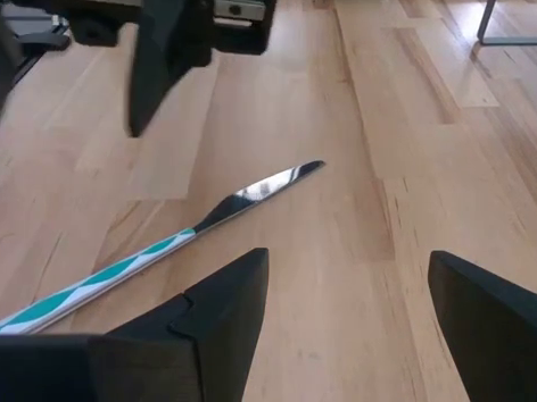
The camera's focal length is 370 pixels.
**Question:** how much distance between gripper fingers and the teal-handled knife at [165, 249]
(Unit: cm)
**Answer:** About 15.9 centimetres.

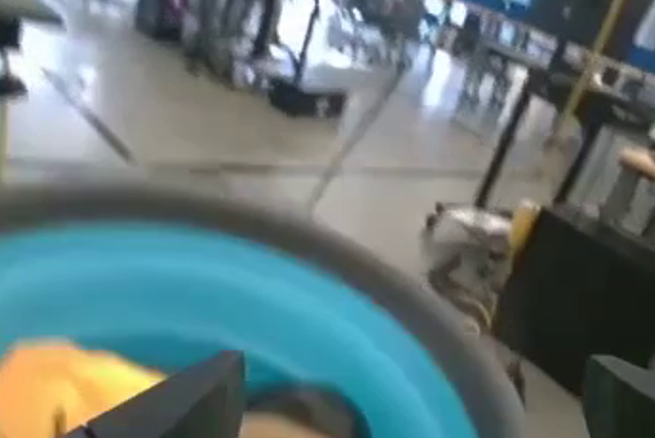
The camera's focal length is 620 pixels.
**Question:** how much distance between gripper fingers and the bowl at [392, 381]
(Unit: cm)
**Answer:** About 11.9 centimetres.

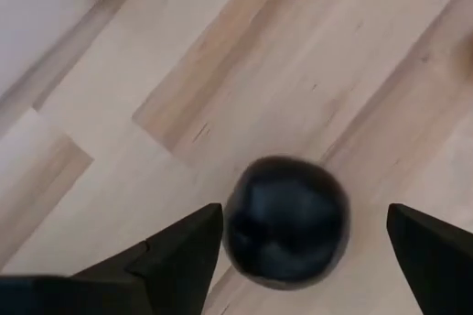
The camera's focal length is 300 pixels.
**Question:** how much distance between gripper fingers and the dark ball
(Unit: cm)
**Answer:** About 1.2 centimetres.

